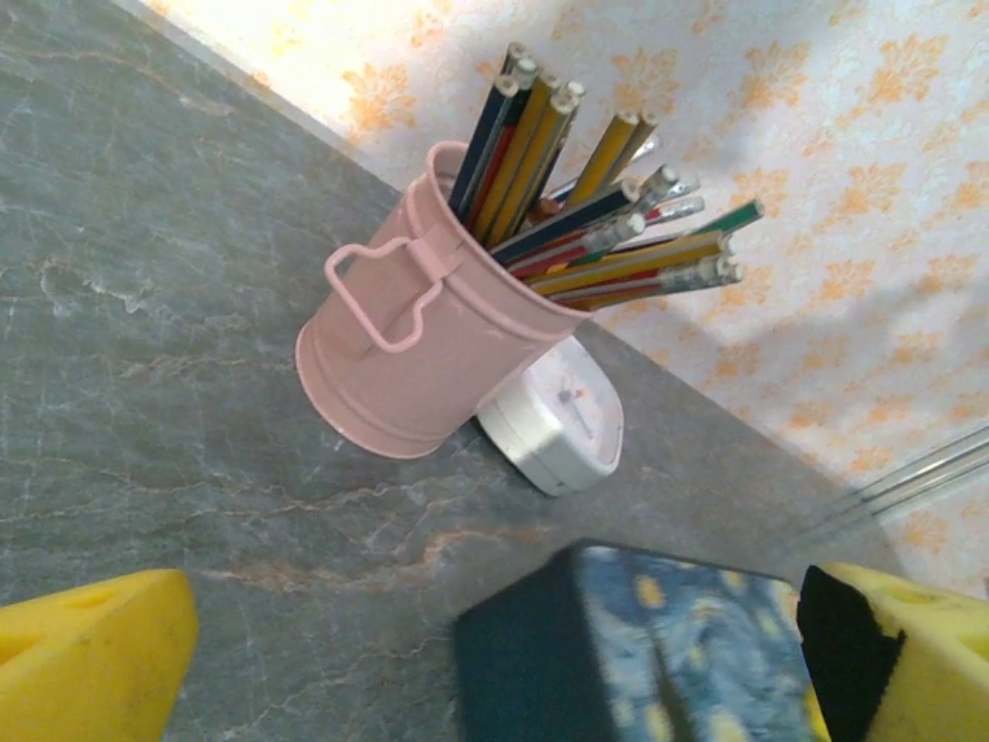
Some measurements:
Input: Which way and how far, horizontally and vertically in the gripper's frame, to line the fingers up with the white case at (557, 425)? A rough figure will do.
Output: right by 3 centimetres; down by 9 centimetres
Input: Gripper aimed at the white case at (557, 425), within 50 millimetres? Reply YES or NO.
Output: NO
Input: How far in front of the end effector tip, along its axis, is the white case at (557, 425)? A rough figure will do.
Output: 20 centimetres
